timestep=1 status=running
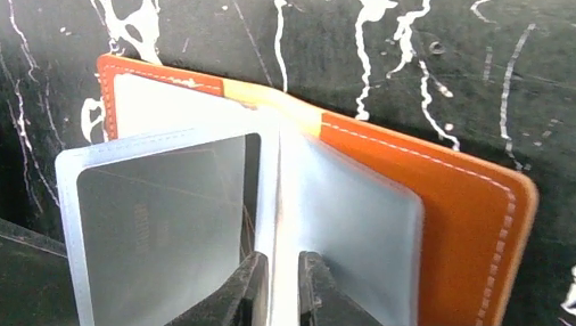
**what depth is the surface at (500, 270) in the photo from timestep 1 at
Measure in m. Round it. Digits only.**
0.11

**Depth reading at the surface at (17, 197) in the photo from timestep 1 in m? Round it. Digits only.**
0.27

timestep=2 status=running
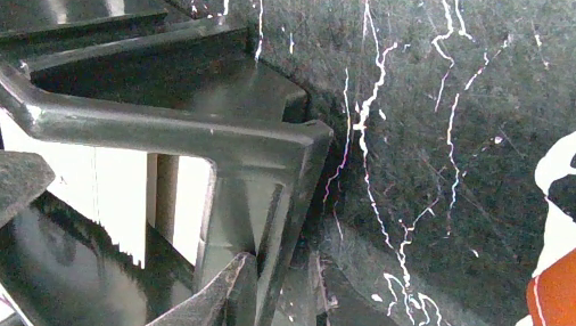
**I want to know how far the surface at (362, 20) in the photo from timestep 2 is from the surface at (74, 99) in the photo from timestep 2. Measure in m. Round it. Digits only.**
0.07

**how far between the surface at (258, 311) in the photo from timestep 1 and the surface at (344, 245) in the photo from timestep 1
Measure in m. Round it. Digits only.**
0.03

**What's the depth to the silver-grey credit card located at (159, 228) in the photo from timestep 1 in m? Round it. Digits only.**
0.13

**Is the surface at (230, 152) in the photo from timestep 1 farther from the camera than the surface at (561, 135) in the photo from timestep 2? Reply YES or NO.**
YES

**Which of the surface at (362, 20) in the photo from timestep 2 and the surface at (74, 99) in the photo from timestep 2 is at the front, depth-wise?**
surface at (74, 99) in the photo from timestep 2

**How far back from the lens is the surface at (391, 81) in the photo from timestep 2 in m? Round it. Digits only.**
0.13

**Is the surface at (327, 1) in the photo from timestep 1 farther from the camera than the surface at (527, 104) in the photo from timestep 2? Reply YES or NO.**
YES

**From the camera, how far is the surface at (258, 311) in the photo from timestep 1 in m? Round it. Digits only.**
0.12

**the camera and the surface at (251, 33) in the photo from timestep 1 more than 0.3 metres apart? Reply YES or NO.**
NO

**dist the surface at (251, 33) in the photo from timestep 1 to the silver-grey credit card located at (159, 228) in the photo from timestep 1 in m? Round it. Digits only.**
0.06

